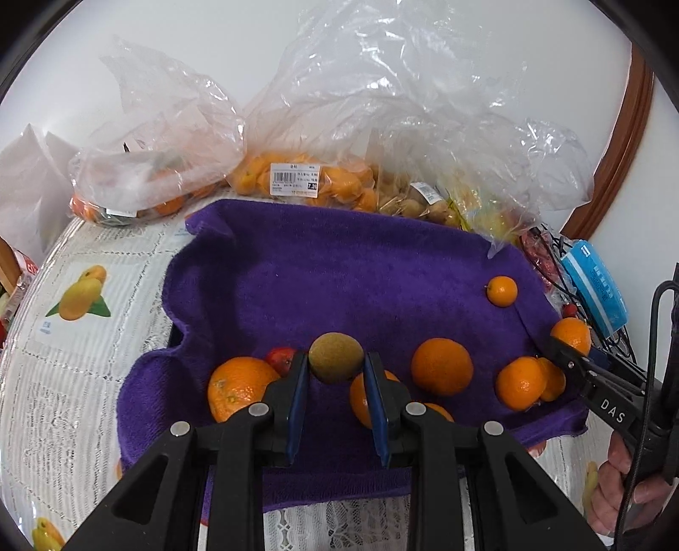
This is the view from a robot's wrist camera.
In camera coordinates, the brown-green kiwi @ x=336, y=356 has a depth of 4in.
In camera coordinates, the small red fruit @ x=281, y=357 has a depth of 5in.
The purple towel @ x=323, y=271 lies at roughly 8in from the camera.
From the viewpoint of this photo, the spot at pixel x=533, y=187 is 5in away.
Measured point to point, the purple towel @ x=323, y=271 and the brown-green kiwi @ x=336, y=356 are 4in apart.
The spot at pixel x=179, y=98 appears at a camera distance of 5in.
